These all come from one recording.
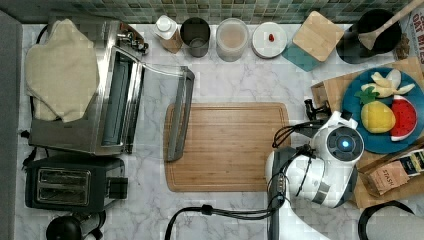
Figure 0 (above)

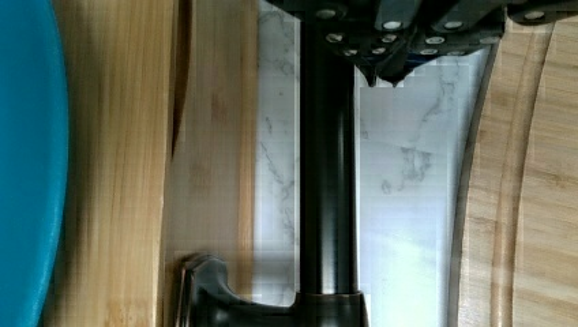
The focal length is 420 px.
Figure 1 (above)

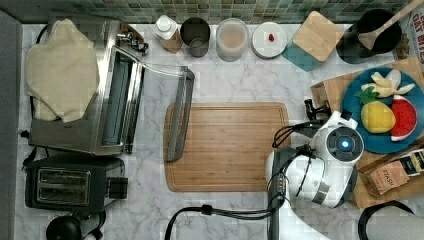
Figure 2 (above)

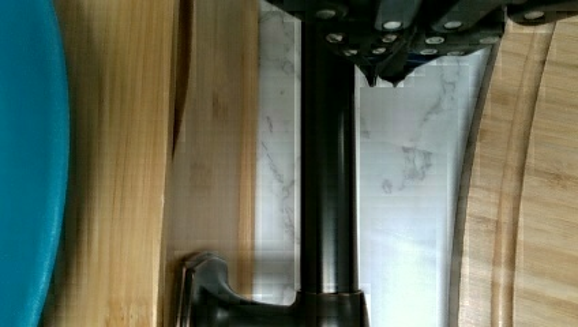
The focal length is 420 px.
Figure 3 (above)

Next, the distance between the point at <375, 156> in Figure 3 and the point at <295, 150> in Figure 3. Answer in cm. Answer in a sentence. Taking depth into account, the point at <375, 156> in Figure 3 and the point at <295, 150> in Figure 3 are 4.2 centimeters apart.
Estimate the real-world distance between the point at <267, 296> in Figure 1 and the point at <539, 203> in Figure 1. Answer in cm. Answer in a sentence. The segment joining the point at <267, 296> in Figure 1 and the point at <539, 203> in Figure 1 has a length of 13.9 centimeters.
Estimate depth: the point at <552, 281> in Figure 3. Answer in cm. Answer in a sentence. The depth of the point at <552, 281> in Figure 3 is 19.3 centimeters.
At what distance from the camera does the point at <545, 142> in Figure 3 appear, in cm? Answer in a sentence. From where the picture was taken, the point at <545, 142> in Figure 3 is about 20.4 centimeters away.
